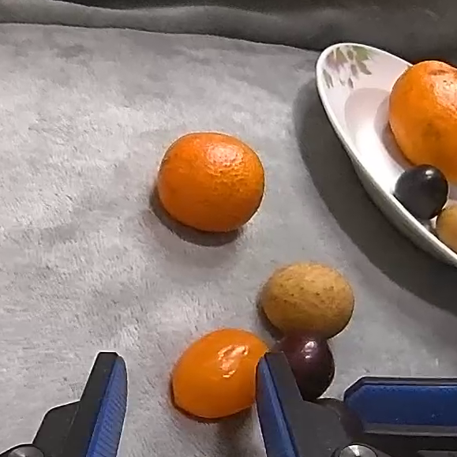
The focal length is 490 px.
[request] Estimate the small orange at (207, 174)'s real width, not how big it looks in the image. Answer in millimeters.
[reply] approx. 36 mm
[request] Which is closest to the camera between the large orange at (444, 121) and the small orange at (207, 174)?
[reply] the small orange
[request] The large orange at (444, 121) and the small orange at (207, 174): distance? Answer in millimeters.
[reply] approx. 148 mm
